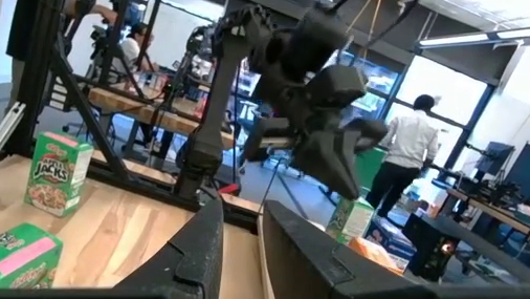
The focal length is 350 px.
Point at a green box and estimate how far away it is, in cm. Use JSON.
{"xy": [12, 261], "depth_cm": 24.7}
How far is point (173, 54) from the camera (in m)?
4.10
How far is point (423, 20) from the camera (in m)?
4.30
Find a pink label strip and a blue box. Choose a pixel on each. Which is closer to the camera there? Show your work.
Pink label strip: pixel (44, 246), depth ≈ 27.8 cm
Blue box: pixel (383, 234), depth ≈ 50.6 cm
Compare the depths: 27.8 < 50.6
Closer: pink label strip
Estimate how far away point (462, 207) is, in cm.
338.6
